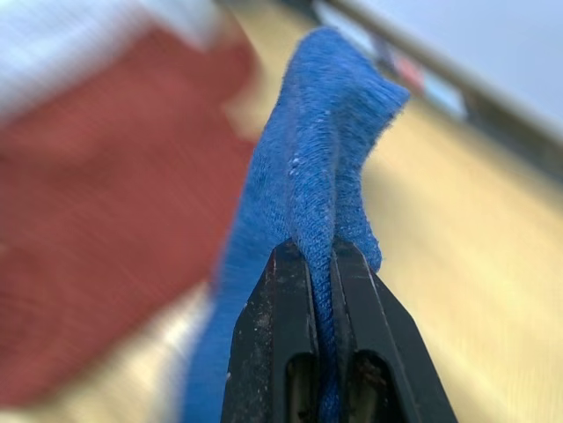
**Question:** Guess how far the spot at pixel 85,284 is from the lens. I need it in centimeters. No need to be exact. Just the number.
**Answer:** 14

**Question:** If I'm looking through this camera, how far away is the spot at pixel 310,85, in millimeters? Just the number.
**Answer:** 103

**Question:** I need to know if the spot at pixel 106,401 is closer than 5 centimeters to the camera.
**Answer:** No.

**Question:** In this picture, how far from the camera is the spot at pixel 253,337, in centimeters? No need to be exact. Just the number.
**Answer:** 6

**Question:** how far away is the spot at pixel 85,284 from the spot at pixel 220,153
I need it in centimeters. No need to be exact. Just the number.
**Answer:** 8

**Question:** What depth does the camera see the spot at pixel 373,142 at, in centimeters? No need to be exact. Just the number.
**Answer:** 11

